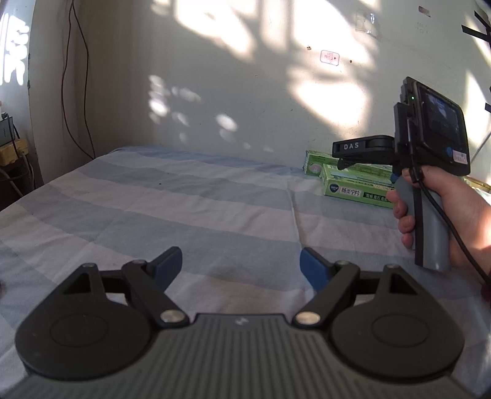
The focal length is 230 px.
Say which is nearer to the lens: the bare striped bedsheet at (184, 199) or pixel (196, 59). the bare striped bedsheet at (184, 199)
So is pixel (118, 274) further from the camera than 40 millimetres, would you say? yes
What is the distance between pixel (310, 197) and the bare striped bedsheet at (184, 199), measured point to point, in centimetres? roughly 16.8 centimetres
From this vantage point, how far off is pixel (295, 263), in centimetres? roughly 19.0 centimetres
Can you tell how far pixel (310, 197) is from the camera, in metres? roughly 0.307 metres
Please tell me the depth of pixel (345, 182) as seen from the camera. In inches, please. roughly 12.0 inches
